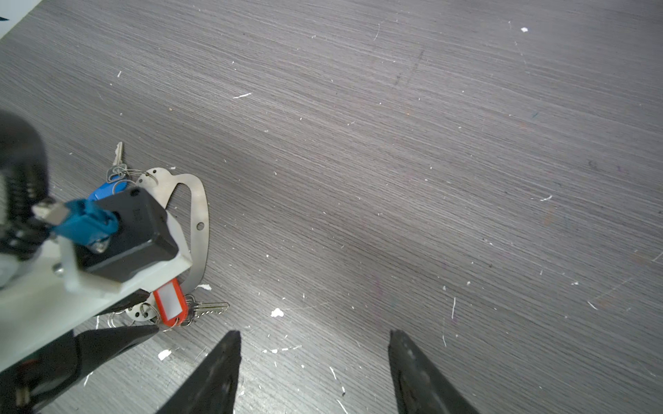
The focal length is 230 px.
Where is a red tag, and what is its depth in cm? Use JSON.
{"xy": [171, 302], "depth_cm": 21.7}
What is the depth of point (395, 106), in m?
0.27
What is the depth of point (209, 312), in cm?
21.4
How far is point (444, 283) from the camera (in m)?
0.20
